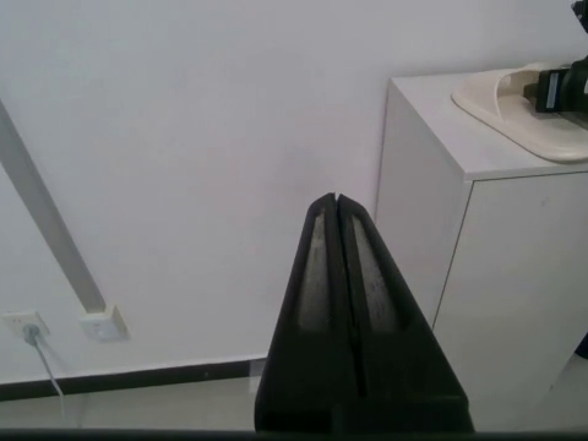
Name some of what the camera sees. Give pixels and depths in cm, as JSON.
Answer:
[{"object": "cabinet", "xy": [526, 257], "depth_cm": 38.1}]

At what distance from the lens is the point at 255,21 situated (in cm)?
46.8

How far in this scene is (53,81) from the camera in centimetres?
49.0

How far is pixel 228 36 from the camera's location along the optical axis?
0.476m

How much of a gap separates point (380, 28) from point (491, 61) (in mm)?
158

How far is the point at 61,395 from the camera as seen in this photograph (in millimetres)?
834

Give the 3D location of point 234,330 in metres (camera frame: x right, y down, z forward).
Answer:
(-0.119, 0.220, 0.810)

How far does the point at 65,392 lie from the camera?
88.3 cm

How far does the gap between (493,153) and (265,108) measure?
11.66 inches

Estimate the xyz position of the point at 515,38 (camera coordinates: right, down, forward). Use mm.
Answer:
(281, -231, 504)

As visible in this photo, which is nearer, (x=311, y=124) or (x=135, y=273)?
(x=311, y=124)

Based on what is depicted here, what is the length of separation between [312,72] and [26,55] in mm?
335

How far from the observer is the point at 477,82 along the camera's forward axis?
1.445 ft

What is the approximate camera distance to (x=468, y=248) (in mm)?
361

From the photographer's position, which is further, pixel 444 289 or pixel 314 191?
pixel 314 191

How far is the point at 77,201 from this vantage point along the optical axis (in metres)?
0.593

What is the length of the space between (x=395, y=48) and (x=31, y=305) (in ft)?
2.393

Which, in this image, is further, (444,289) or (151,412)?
(151,412)
